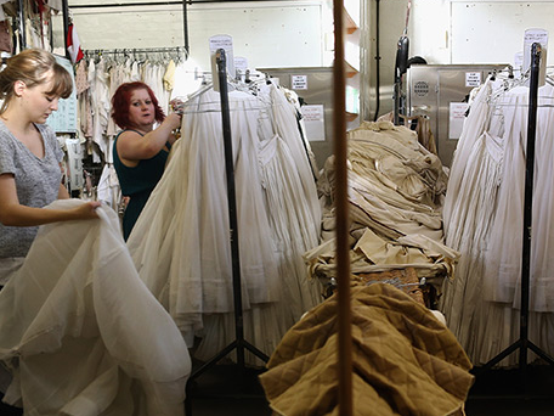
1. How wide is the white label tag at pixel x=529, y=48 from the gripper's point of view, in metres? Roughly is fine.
0.11
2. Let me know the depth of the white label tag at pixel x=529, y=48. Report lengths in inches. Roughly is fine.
178
